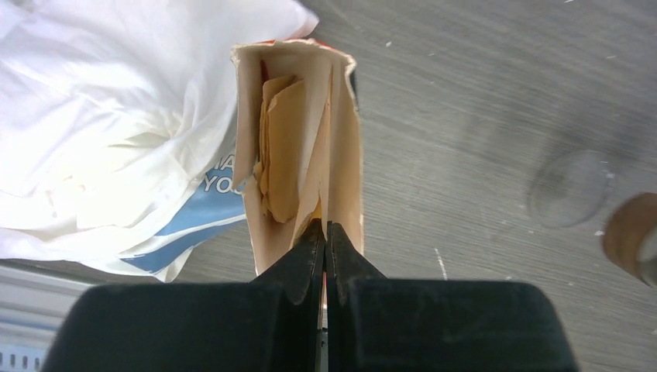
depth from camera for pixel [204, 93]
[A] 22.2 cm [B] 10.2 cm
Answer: [A]
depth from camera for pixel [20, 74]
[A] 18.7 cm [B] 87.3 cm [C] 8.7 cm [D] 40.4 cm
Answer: [A]
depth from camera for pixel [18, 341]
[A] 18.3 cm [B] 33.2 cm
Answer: [B]
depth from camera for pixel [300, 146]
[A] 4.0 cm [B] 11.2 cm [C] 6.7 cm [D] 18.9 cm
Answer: [D]
